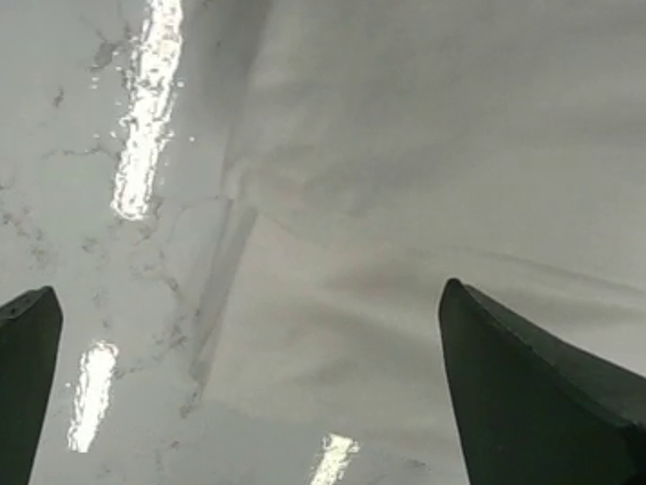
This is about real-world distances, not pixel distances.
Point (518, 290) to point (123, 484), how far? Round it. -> Roughly 19 centimeters.
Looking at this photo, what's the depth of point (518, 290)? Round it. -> Roughly 26 centimeters.
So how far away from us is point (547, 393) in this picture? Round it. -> Roughly 10 centimeters.
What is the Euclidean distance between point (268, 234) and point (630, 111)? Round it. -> Roughly 12 centimeters.
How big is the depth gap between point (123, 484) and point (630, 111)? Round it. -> Roughly 8 centimeters.
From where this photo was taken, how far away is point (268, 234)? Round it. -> Roughly 25 centimeters.
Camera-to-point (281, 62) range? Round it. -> Roughly 22 centimeters.
